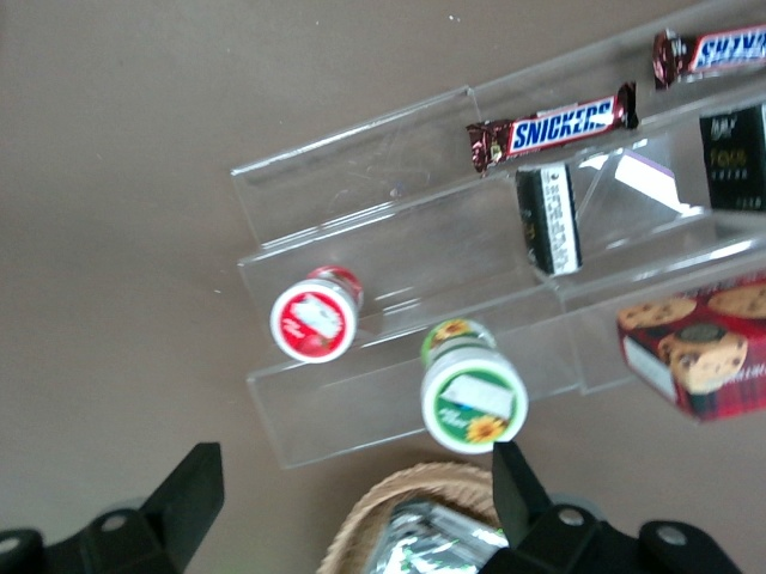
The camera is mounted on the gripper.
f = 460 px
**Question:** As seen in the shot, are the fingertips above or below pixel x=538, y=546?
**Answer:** Above.

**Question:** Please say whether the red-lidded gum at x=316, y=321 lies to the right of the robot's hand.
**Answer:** no

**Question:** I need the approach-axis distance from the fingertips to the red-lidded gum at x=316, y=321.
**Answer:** About 0.146 metres.

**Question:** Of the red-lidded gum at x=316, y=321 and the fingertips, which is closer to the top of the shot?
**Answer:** The red-lidded gum at x=316, y=321.

